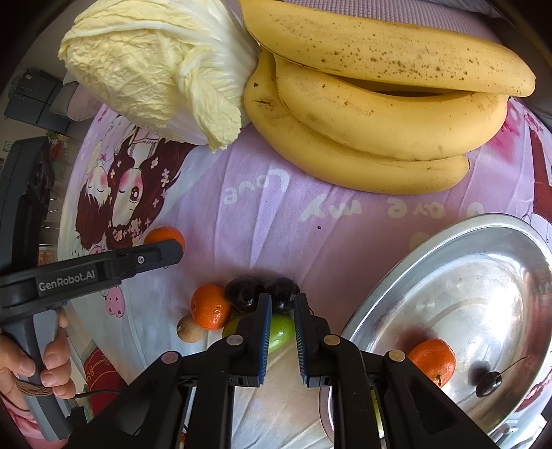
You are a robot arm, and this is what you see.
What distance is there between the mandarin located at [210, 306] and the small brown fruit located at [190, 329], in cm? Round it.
Straight line: 4 centimeters.
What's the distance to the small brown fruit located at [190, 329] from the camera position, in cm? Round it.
Estimated at 18 centimeters.
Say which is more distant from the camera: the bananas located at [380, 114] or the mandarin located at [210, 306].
That's the mandarin.
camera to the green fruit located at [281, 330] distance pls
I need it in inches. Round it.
6 inches, roughly.
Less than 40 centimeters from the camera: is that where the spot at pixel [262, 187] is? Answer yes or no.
Yes.
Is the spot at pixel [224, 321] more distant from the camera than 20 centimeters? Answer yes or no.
No.
